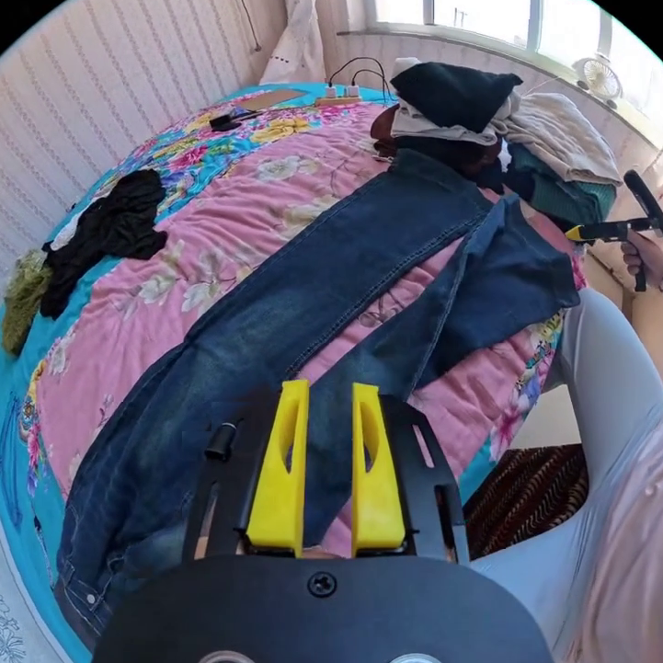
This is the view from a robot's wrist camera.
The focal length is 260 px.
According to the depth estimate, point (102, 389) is 0.445 metres from the camera.
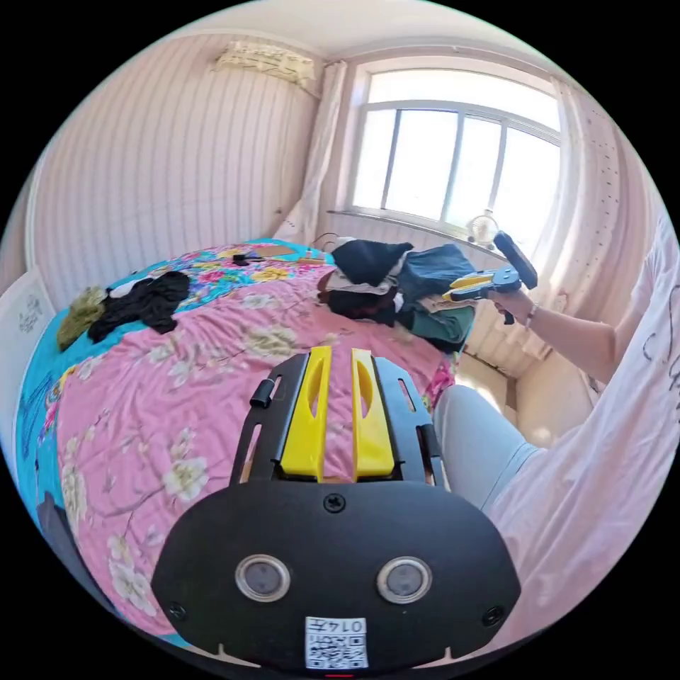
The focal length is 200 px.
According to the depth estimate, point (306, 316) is 0.828 metres from the camera.
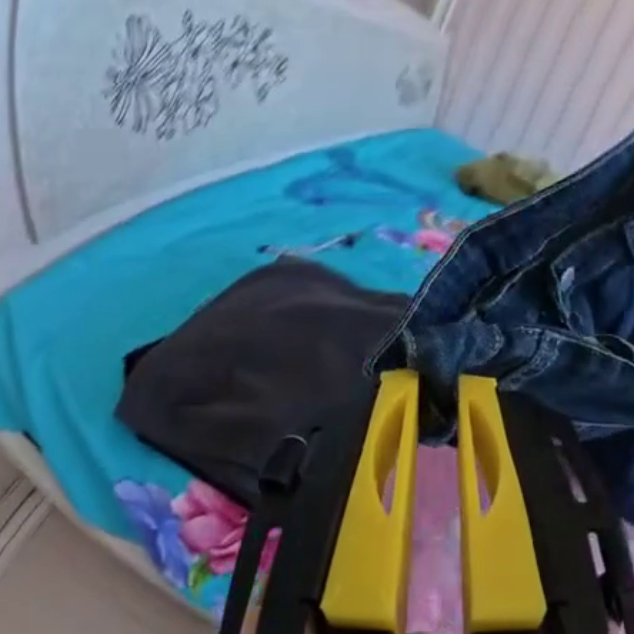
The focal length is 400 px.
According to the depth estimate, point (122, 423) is 0.476 metres from the camera.
